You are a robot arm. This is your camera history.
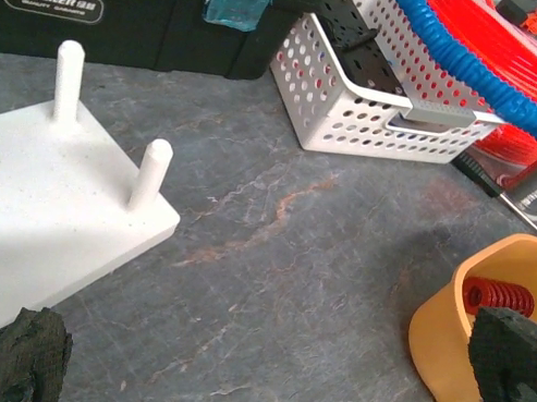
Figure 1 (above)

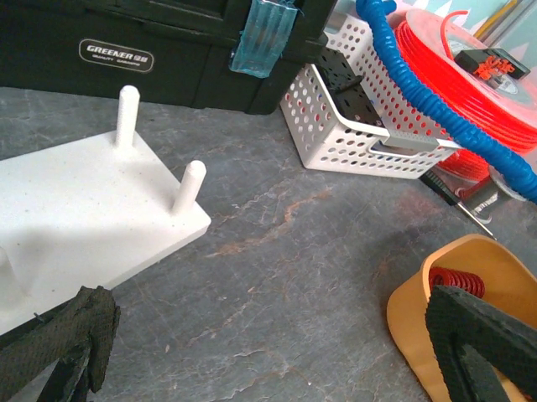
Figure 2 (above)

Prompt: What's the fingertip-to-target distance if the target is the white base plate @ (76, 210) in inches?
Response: 7.8 inches in a straight line.

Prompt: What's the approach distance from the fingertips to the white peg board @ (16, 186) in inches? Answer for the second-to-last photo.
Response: Close to 5.7 inches.

